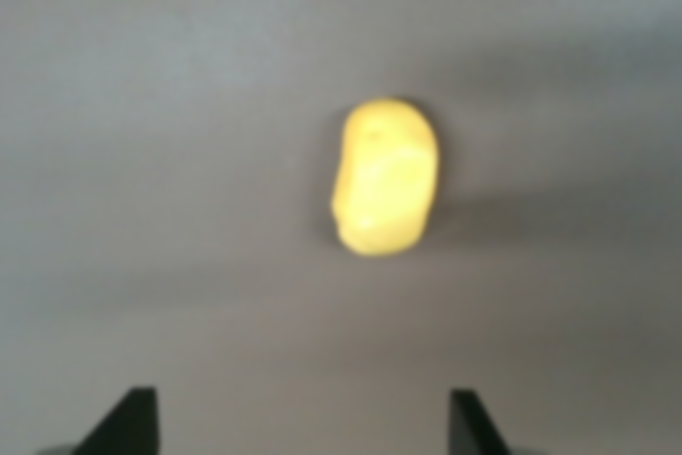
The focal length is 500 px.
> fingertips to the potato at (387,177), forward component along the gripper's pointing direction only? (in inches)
4.2 in
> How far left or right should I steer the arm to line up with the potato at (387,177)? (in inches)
1.5 in right
